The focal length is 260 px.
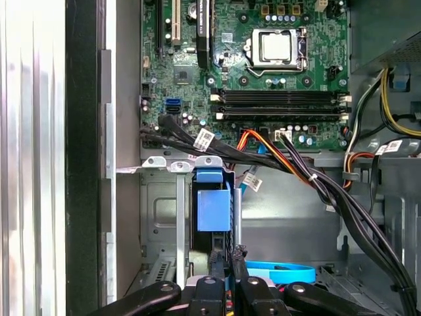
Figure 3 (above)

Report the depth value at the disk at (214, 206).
Approximately 16.6 centimeters.
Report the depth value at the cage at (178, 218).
Approximately 16.7 centimeters.
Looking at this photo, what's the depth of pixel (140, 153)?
Approximately 30.7 centimeters.
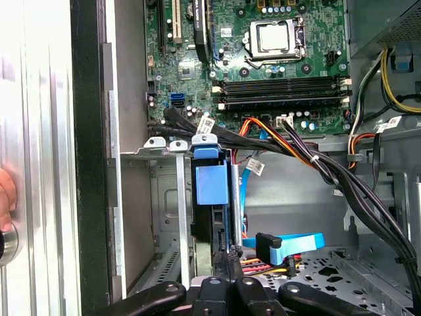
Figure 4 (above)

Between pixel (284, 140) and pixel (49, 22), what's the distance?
Approximately 34.9 centimeters.
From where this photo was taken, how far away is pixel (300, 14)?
Approximately 31.5 centimeters.
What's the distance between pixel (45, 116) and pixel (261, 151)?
Approximately 28.8 centimeters.
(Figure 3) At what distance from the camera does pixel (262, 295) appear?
Approximately 9.5 centimeters.
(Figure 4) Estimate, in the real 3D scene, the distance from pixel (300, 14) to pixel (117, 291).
Approximately 34.7 centimeters.
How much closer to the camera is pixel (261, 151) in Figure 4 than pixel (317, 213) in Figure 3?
5.0 centimeters.
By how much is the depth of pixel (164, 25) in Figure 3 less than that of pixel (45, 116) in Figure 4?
4.7 centimeters.
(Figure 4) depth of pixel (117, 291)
Approximately 16.8 centimeters.
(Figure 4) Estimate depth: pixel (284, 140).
Approximately 26.0 centimeters.
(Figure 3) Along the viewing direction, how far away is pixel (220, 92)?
Approximately 29.0 centimeters.
